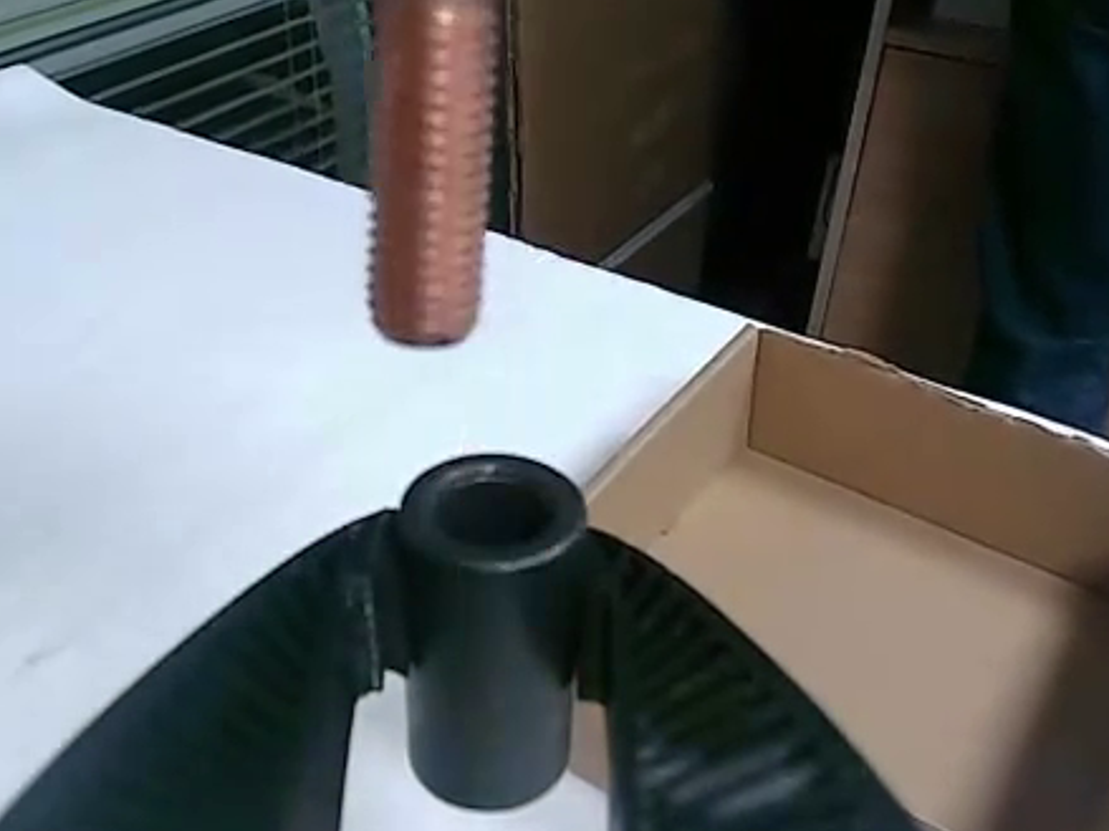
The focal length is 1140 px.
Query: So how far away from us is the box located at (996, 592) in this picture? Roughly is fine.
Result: Approx. 36 cm
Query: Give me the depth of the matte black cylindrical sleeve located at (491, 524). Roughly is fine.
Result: Approx. 13 cm
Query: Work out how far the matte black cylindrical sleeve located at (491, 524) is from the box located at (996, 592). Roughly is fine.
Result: Approx. 28 cm
